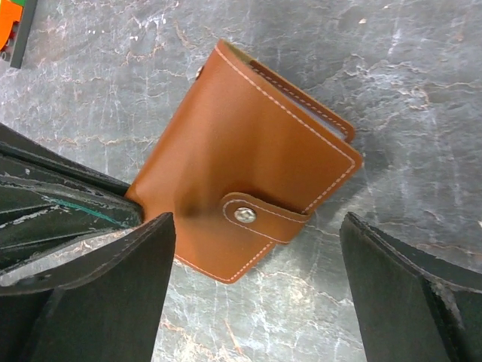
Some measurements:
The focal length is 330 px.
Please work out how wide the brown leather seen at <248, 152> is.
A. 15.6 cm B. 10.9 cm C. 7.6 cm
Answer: C
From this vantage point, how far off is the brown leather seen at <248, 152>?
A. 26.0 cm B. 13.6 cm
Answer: B
